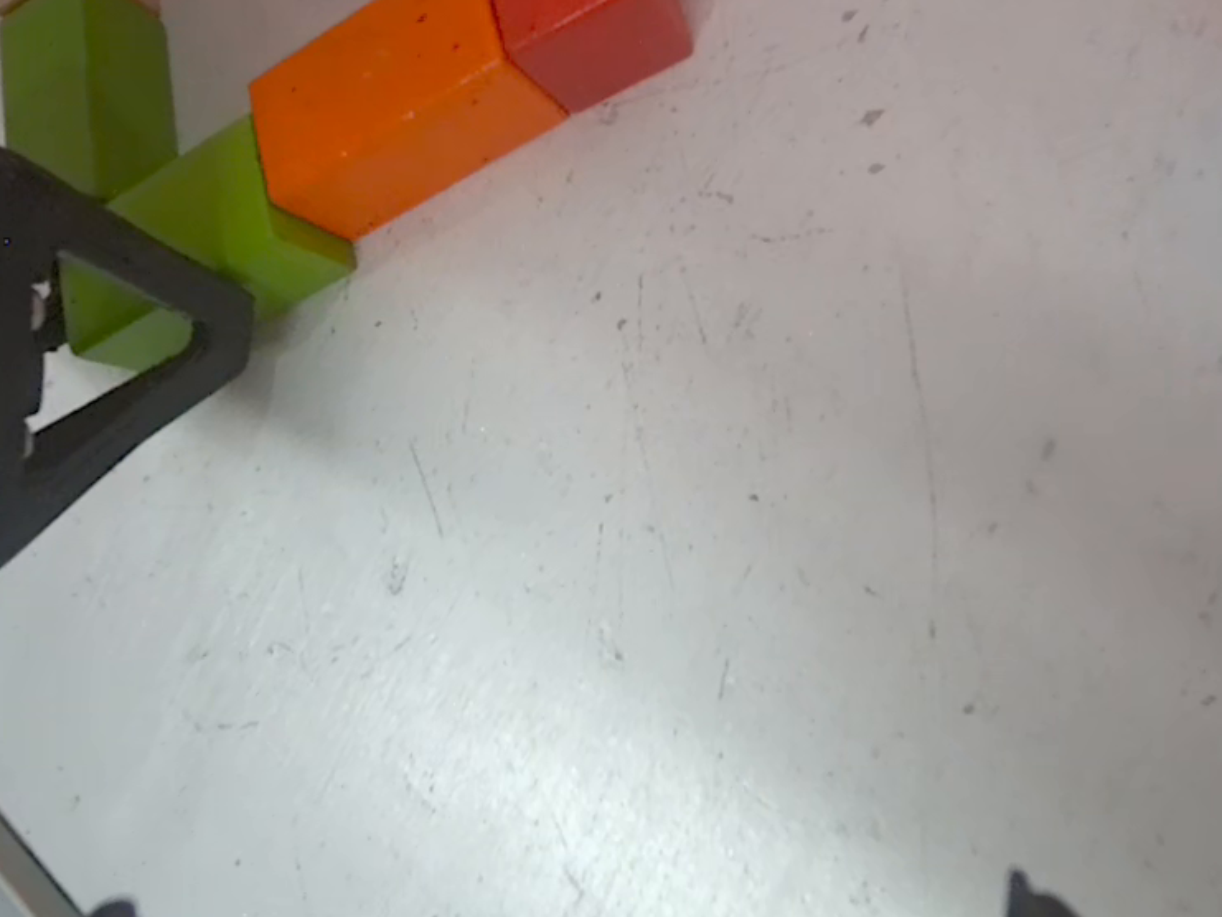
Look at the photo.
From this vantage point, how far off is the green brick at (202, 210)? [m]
0.247 m, roughly.
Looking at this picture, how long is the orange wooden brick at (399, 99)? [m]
close to 0.059 m
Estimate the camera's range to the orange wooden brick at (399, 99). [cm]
Somewhere near 22.8 cm.
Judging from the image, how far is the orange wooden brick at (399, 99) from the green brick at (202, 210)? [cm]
5.5 cm or so.
